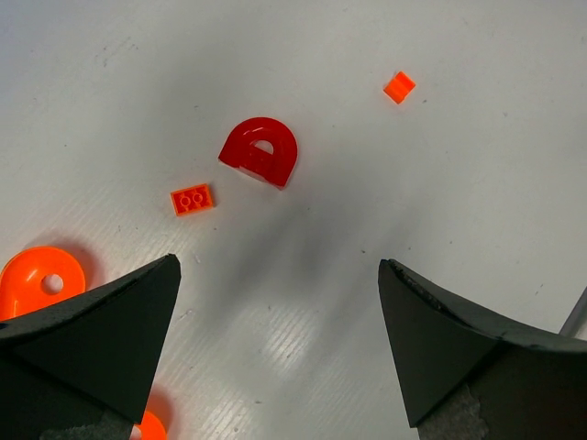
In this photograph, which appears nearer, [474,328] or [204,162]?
[474,328]

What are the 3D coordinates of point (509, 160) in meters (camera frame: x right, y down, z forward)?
(0.171, -0.048, 0.279)

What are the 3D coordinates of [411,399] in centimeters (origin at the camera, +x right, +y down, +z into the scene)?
(3.7, 5.6, 11.2)

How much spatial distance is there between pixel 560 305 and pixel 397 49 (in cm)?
23.7

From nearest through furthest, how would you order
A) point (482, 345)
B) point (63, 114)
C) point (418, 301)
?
1. point (482, 345)
2. point (418, 301)
3. point (63, 114)

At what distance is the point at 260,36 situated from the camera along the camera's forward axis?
0.255 meters

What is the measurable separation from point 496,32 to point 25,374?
1.160 feet

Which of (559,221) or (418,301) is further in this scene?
(559,221)

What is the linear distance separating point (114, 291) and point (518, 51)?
0.336 meters

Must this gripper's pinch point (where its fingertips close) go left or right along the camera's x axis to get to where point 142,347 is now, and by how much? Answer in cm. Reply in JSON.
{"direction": "left", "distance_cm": 4.2}

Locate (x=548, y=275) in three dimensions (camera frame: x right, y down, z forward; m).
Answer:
(0.202, 0.042, 0.279)

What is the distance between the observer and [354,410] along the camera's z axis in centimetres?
25.1

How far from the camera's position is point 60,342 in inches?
2.95

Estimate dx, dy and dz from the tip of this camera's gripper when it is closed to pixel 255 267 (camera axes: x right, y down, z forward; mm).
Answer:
(-19, 13, 97)

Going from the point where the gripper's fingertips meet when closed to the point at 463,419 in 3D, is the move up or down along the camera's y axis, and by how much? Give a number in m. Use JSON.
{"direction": "down", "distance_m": 0.026}

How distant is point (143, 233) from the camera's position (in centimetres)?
23.7

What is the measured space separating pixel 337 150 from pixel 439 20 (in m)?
0.135

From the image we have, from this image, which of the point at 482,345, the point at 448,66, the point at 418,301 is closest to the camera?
the point at 482,345

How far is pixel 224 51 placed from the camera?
0.251 meters

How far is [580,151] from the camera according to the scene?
0.289 metres

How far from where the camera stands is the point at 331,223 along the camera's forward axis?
25.6 centimetres

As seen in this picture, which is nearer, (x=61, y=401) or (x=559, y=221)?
(x=61, y=401)

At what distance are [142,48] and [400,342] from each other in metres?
0.244

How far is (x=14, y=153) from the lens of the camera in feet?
0.747

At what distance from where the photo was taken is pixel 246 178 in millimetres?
248

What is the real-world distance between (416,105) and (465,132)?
44 mm

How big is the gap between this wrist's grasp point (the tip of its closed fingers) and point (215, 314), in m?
0.111
